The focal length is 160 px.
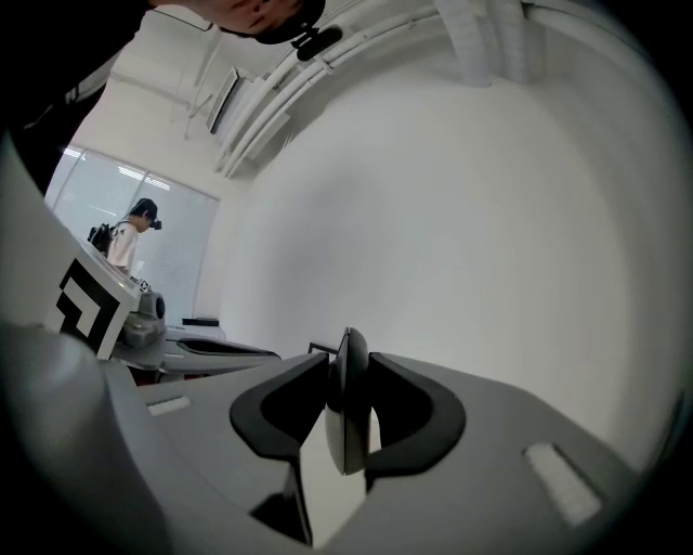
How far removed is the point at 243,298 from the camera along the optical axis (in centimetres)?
115.5

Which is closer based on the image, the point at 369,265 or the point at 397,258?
the point at 397,258

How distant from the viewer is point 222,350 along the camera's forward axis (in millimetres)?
122

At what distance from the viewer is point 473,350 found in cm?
29.5

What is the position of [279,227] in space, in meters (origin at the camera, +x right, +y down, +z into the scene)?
(-0.428, -0.293, 0.967)

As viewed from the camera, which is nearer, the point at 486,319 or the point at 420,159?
the point at 486,319

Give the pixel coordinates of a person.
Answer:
[128, 234]

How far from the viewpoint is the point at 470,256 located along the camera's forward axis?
339mm

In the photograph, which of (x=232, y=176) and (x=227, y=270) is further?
(x=232, y=176)

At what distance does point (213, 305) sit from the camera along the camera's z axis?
169.5cm

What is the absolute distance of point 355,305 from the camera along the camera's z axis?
1.674 feet

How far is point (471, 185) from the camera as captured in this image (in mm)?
354

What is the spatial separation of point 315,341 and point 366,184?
2.064 ft

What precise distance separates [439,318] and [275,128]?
209.3 centimetres

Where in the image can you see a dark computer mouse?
(348, 417)

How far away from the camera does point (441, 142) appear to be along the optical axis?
421 millimetres

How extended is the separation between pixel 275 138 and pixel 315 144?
1.248 metres

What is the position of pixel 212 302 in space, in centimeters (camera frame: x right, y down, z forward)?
(-168.9, 36.7, 169.0)

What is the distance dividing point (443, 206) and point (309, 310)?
23.14 inches
